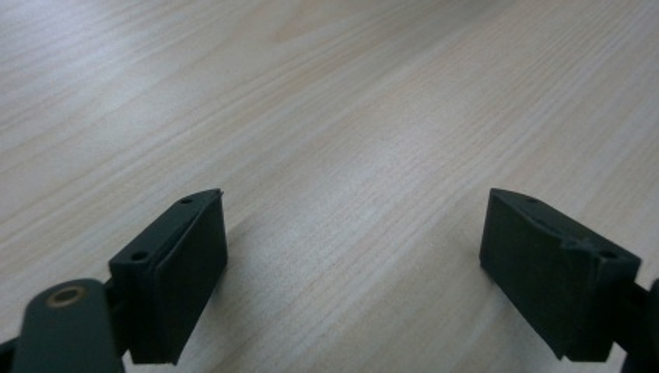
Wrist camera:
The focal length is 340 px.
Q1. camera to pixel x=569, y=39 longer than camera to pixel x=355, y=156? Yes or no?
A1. yes

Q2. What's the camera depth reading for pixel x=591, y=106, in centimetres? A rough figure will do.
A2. ~14 cm

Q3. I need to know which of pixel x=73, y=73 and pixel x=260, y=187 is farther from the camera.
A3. pixel x=73, y=73

